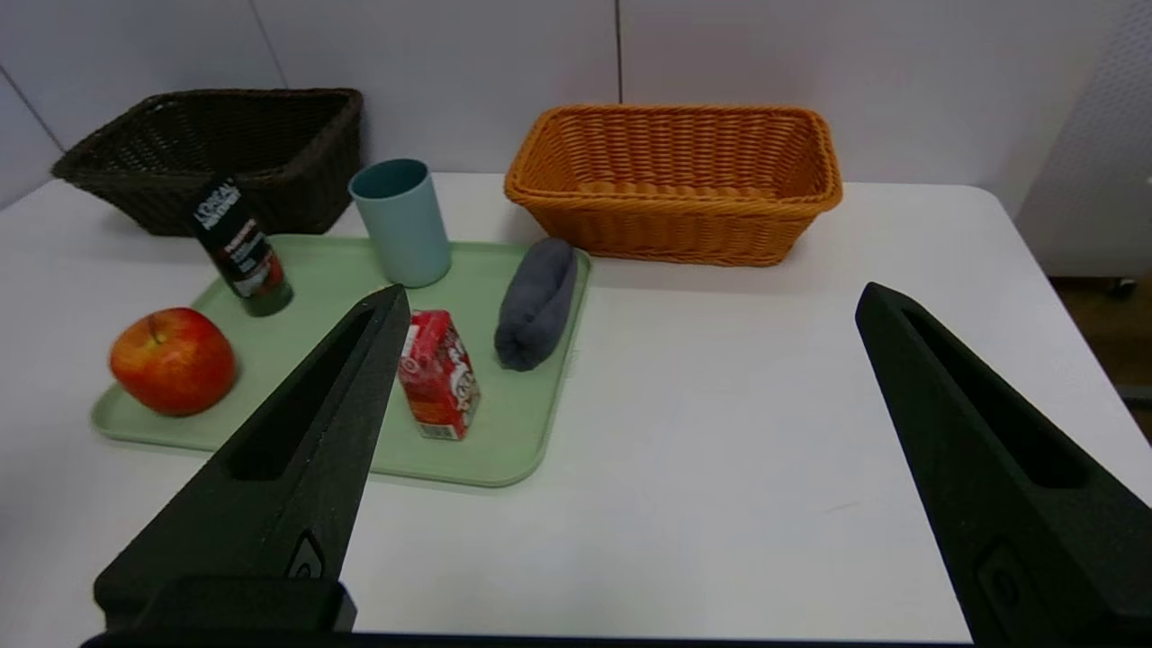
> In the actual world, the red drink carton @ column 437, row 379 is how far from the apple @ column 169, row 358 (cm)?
21 cm.
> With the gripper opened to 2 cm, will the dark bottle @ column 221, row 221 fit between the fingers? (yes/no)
No.
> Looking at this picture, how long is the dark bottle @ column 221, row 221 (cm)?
12 cm.
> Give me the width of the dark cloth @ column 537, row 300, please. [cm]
5 cm.
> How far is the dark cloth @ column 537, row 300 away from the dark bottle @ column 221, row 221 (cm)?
27 cm.
